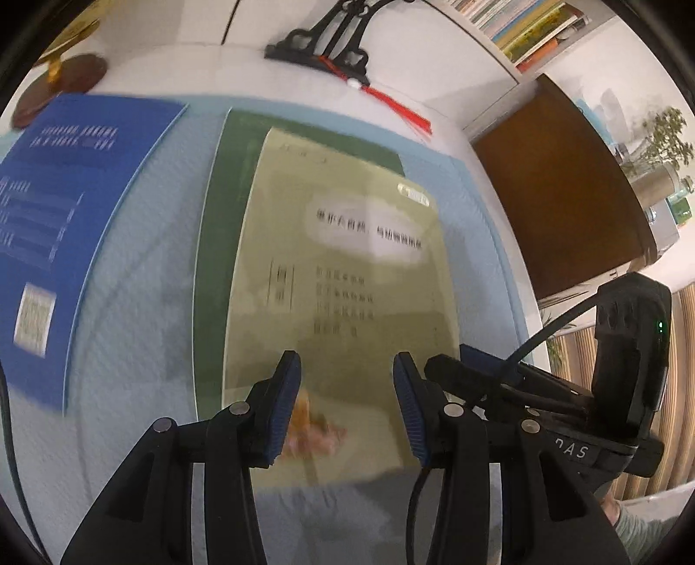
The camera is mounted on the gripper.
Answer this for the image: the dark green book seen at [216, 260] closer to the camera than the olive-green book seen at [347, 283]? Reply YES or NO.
YES.
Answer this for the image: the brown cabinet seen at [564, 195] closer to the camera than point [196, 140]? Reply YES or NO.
NO.
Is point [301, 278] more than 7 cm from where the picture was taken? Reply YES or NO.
YES.
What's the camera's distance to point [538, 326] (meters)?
0.315 m.
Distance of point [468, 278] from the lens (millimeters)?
240 mm.
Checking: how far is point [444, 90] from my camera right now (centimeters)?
34.9 cm.
